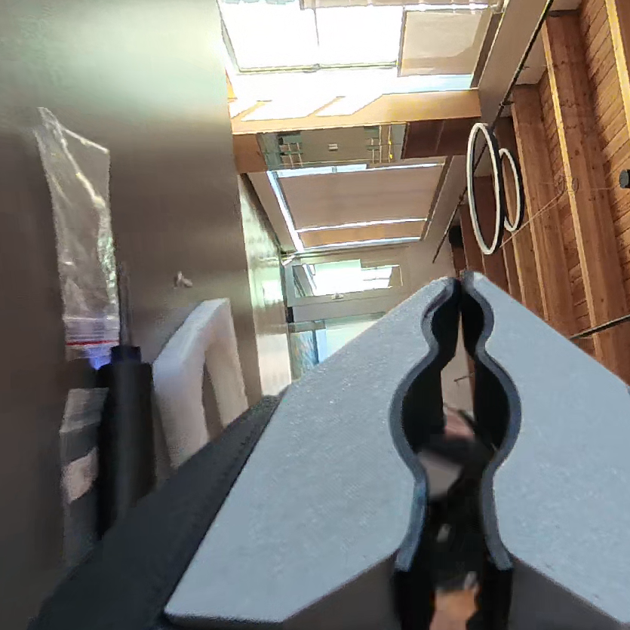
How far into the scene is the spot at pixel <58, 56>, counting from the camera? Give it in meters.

Looks like 0.232 m.

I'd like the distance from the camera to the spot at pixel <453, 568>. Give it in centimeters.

Depth: 31.5 cm.

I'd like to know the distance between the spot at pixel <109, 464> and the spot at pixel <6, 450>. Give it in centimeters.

Somewhere around 4.9 cm.

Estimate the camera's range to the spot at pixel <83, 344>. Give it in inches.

8.5 in, roughly.

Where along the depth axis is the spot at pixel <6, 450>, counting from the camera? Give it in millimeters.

The spot at pixel <6, 450> sits about 166 mm away.

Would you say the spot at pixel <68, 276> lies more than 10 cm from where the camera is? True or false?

true

